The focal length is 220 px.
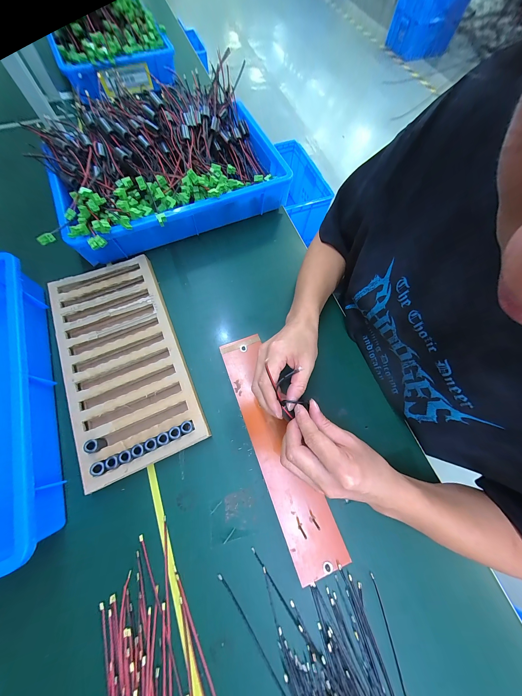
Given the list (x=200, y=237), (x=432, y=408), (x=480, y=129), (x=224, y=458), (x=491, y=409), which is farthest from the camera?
(x=200, y=237)

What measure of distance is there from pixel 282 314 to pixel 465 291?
265 mm

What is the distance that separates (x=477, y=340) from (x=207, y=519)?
1.245ft

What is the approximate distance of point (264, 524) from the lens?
12.28 inches

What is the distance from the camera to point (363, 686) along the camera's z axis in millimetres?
256

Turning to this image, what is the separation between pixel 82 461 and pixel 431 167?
1.771ft

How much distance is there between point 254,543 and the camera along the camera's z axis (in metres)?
0.304

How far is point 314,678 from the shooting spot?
25.8 cm

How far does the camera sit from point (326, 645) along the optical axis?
0.266m

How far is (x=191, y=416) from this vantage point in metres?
0.336

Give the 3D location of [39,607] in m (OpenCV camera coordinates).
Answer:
(-0.270, 0.317, 0.274)

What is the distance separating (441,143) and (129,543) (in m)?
0.574

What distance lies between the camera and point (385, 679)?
262 mm

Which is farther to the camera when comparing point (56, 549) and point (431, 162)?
point (56, 549)

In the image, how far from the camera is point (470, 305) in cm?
19.7

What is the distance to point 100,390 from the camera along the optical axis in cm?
34.1

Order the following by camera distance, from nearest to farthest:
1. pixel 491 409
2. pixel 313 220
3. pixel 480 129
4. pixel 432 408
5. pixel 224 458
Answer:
pixel 480 129
pixel 491 409
pixel 432 408
pixel 224 458
pixel 313 220

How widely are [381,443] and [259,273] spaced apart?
37.1 centimetres

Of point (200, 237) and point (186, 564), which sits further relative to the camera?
point (200, 237)

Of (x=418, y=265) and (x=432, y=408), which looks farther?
(x=432, y=408)

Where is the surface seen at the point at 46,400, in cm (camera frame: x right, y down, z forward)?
(-32.2, 7.9, 33.7)

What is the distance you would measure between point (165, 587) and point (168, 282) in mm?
459

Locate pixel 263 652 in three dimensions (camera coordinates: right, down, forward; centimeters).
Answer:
(0.3, 36.1, 26.6)
